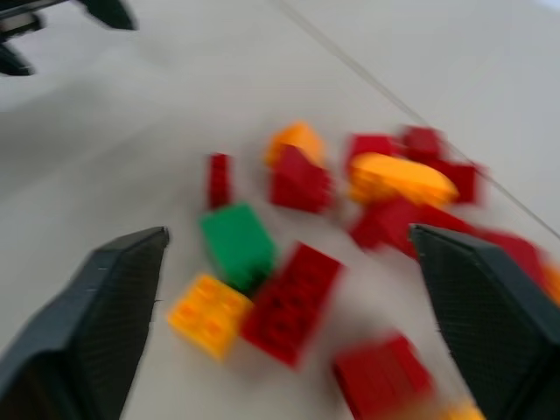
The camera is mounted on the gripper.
Q: Is pixel [514, 320] farther from the camera than pixel [315, 320], or is it the other way around?
1. pixel [514, 320]
2. pixel [315, 320]
A: 2
Q: Distance of pixel [490, 298] from the lens?
1. 13.0 cm
2. 3.4 cm
3. 1.7 cm
4. 6.6 cm
A: 4
Q: Checking: how far is pixel [451, 264] from my camera right now?
1. 8.0 cm
2. 4.2 cm
3. 15.3 cm
A: 1
